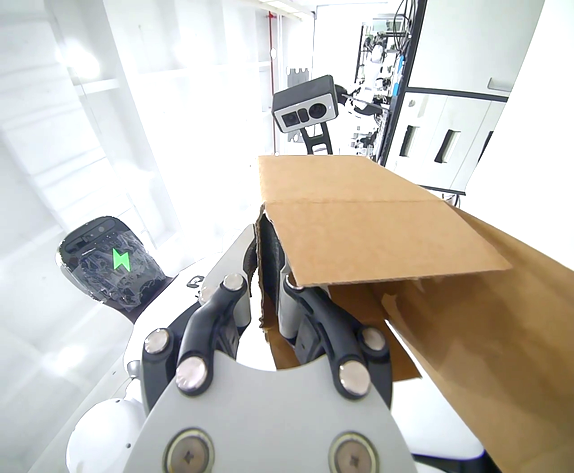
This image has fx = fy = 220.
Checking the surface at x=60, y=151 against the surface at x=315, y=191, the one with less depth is the surface at x=315, y=191.
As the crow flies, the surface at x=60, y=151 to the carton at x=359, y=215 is 371.5cm.
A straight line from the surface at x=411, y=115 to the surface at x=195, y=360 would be 95.5cm long.
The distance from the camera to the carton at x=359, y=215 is 9.5cm.
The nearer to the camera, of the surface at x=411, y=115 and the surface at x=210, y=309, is the surface at x=210, y=309.
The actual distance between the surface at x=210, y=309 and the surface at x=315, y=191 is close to 7.2cm.
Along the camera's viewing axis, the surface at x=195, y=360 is 6.1cm out.
